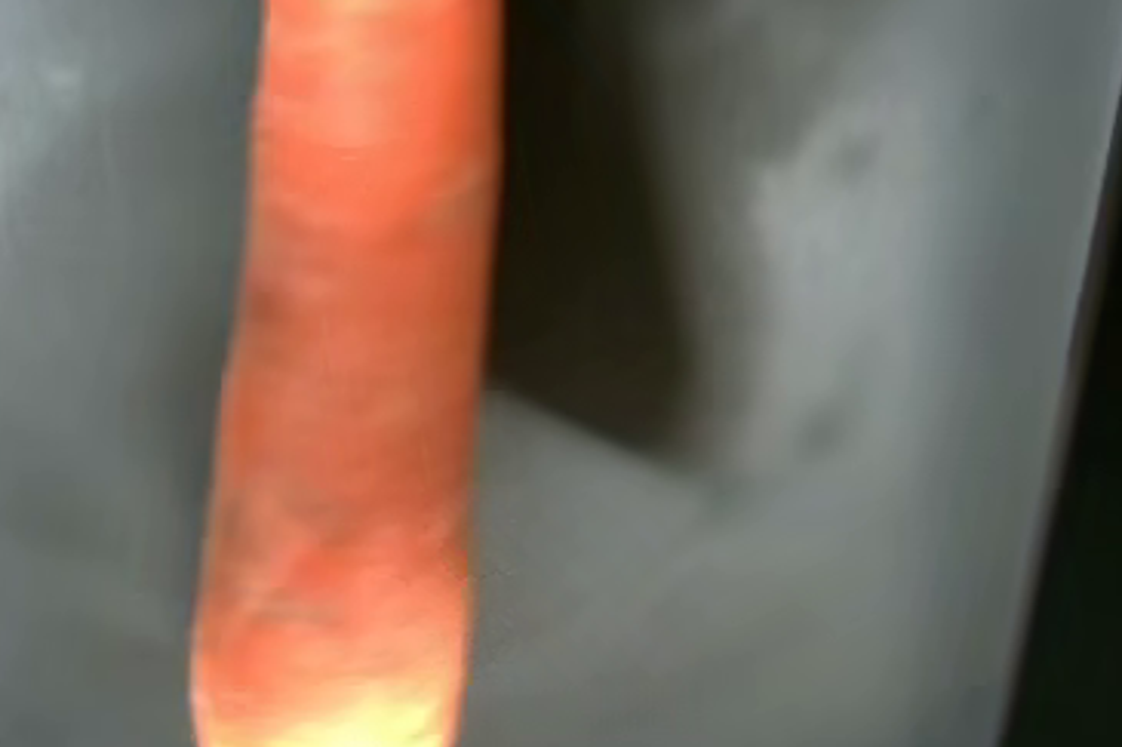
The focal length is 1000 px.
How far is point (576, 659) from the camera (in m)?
0.141
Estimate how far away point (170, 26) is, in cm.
8.4
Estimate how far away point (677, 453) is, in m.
0.120
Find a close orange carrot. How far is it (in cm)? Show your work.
Location: (327, 640)
Endpoints: (227, 365), (479, 386)
Size in pixels = sqrt((479 - 227)^2 + (386 - 365)^2) = 253 px
Real size ≈ 2.2 cm
Distance = focal length * real size / size in pixels = 1000 * 2.2 / 253 = 8.7 cm
